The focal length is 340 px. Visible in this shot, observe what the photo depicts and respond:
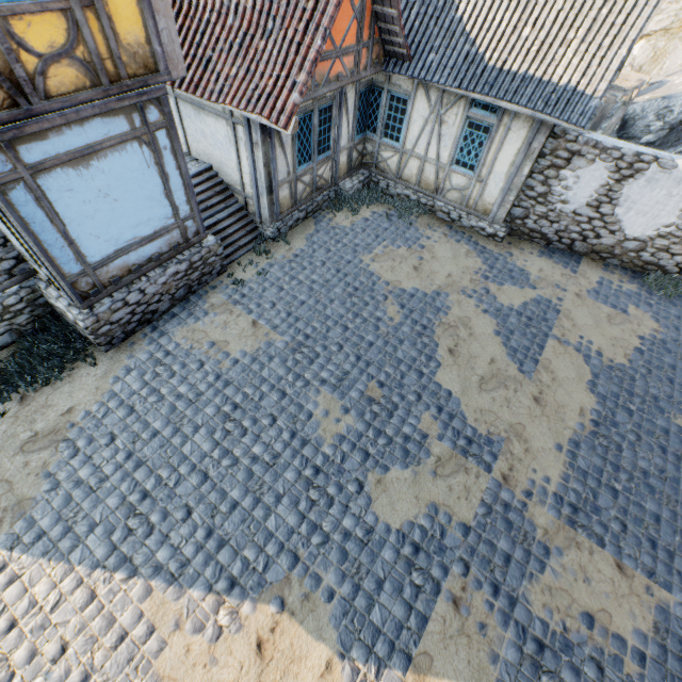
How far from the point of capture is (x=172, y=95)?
8.31 metres

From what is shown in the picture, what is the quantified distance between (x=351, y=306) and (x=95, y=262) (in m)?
5.26

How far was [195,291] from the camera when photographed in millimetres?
8273

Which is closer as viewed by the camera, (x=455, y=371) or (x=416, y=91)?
(x=455, y=371)

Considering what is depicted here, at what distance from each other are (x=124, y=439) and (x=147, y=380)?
1.20m

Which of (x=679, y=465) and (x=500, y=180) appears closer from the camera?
(x=679, y=465)

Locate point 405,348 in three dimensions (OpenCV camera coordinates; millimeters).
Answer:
(1470, 182, 7777)

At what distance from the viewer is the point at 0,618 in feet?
14.9

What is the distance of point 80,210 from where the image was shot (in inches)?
221

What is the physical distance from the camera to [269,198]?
29.1 ft

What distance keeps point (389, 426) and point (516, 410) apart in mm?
2725

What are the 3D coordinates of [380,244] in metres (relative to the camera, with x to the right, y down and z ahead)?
(1.17, -2.83, 9.99)

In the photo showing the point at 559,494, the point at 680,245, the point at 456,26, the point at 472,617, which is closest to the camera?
the point at 472,617

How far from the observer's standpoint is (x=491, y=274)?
958 centimetres

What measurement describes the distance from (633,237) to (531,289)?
3.38 m

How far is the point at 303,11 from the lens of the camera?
6207mm

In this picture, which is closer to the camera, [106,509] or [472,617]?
[472,617]

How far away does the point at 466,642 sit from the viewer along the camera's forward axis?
4785 mm

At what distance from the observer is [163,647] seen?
178 inches

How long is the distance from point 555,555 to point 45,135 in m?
9.93

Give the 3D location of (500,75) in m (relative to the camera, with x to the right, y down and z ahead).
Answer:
(3.75, -6.26, 8.03)

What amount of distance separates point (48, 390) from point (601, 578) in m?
10.2

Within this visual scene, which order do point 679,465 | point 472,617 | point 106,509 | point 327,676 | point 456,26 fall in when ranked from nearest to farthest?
point 327,676
point 472,617
point 106,509
point 679,465
point 456,26
